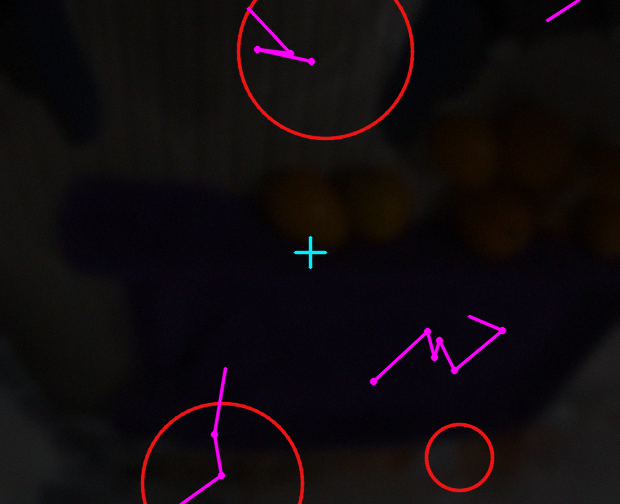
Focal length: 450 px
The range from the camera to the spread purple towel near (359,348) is 0.312 metres.
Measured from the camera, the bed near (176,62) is 0.170 metres away.
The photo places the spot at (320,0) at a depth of 0.162 metres.
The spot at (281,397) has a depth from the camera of 0.338 metres.
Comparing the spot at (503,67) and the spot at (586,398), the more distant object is the spot at (586,398).
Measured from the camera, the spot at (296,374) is 0.321 metres away.
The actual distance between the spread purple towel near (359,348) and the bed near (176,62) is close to 0.223 metres.
